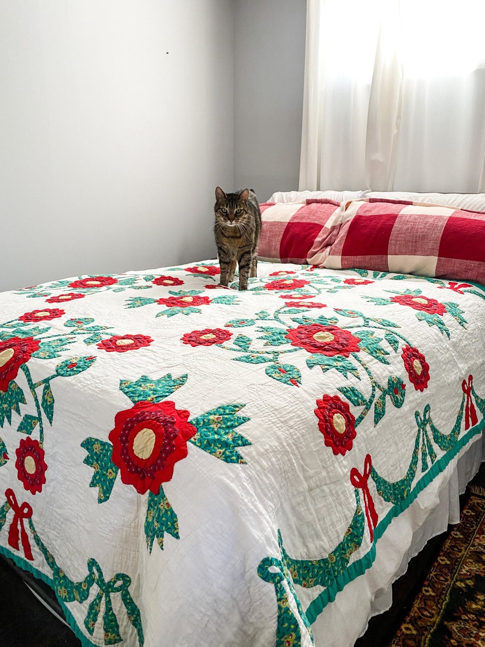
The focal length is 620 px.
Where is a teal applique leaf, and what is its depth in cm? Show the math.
Location: (151, 387)
Opposite edges: (123, 392), (186, 381)
Size in pixels = √((186 − 123)² + (392 − 381)²) = 64 px
Actual size ≈ 13.8 cm
Distance = focal length × actual size ÷ size in pixels = 620 × 13.8 ÷ 64 = 133.7 cm
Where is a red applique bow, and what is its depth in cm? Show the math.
Location: (366, 494)
Opposite edges: (367, 455), (372, 540)
Size in pixels = √((372 − 367)² + (540 − 455)²) = 85 px
Actual size ≈ 18.9 cm
Distance = focal length × actual size ÷ size in pixels = 620 × 18.9 ÷ 85 = 137.9 cm
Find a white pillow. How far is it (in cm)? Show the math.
Location: (317, 196)
Opposite edges: (270, 197), (366, 194)
Size in pixels = √((366 − 270)² + (197 − 194)²) = 96 px
Actual size ≈ 48.1 cm
Distance = focal length × actual size ÷ size in pixels = 620 × 48.1 ÷ 96 = 310.6 cm
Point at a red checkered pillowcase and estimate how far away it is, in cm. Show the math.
Location: (298, 231)
Opposite edges: (259, 242), (342, 212)
Size in pixels = √((342 − 259)² + (242 − 212)²) = 88 px
Actual size ≈ 39.9 cm
Distance = focal length × actual size ÷ size in pixels = 620 × 39.9 ÷ 88 = 281.1 cm
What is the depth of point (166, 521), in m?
1.14
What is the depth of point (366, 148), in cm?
318.0
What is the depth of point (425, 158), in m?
3.02
